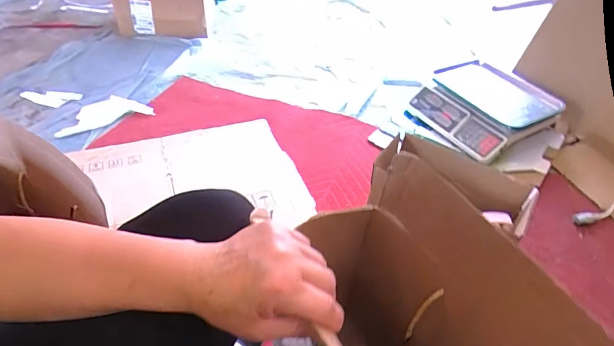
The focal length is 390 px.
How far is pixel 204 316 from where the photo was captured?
11.27 inches

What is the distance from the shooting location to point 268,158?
1.11 metres

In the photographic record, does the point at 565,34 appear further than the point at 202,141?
Yes

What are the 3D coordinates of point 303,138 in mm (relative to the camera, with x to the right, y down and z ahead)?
(-9, -105, 1192)

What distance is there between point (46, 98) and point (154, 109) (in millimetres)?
373

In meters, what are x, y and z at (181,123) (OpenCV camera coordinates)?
(-0.386, -0.154, 1.216)

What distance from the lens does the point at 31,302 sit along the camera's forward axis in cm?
29.0

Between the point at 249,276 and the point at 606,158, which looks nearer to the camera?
the point at 249,276

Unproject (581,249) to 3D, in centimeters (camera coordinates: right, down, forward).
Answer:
(64.6, 18.1, 92.7)

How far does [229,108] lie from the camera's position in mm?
1267

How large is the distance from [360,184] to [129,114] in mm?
755

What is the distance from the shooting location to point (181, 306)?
29.0 cm

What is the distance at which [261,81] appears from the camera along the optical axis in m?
1.41

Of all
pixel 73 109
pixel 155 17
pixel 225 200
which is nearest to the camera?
pixel 225 200

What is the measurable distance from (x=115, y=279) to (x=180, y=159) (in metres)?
0.84

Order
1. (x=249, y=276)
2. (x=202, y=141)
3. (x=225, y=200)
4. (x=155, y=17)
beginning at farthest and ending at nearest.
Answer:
(x=155, y=17) > (x=202, y=141) > (x=225, y=200) > (x=249, y=276)

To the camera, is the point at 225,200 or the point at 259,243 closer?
the point at 259,243

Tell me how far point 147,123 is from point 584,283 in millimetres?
1233

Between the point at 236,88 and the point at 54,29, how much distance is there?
0.94 metres

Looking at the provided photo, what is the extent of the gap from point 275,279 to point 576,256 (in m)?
0.92

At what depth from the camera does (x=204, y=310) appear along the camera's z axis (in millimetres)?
284

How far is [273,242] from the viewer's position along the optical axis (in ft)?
0.93

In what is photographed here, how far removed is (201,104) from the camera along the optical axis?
126.0 cm
